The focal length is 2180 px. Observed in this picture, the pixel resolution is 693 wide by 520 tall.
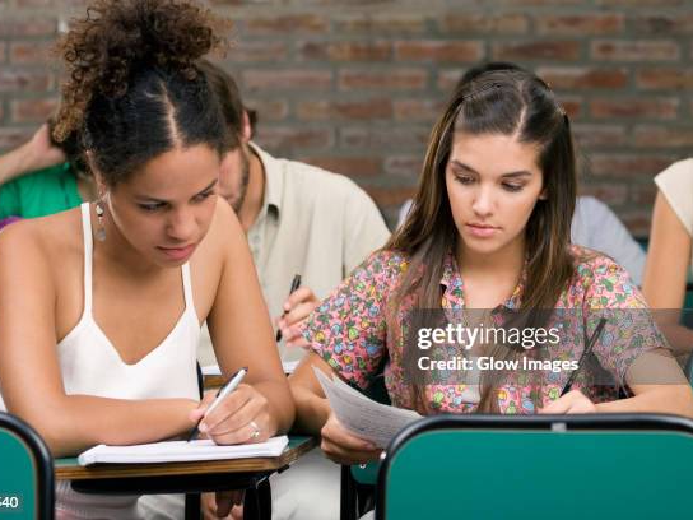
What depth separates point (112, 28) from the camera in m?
3.74

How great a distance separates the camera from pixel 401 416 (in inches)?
128

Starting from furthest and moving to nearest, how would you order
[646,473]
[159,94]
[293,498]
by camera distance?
[293,498] > [159,94] > [646,473]

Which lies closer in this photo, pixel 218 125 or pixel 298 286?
pixel 218 125

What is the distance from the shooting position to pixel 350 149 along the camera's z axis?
25.3ft

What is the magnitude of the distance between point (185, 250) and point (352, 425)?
0.44 metres

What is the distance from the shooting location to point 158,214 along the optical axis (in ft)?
11.9

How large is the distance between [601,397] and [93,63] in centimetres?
108

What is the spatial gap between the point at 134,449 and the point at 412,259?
101 centimetres

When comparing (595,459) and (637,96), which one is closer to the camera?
(595,459)

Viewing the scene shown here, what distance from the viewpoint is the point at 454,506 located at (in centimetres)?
295

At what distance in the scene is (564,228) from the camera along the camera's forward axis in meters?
4.02

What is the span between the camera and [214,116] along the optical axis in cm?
385

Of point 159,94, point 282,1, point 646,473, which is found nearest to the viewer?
point 646,473

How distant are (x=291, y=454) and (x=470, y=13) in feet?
14.2

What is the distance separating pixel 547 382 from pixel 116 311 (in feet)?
2.57

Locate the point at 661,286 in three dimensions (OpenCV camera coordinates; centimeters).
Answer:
(81, 7, 562)

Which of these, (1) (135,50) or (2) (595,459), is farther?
(1) (135,50)

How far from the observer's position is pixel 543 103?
4.03m

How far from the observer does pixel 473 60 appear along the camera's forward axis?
7630 millimetres

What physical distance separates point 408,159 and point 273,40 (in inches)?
25.0

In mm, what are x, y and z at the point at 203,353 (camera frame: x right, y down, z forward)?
(-372, 243, 5673)

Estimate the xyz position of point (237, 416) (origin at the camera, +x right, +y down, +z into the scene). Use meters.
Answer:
(-0.18, 0.25, 3.52)
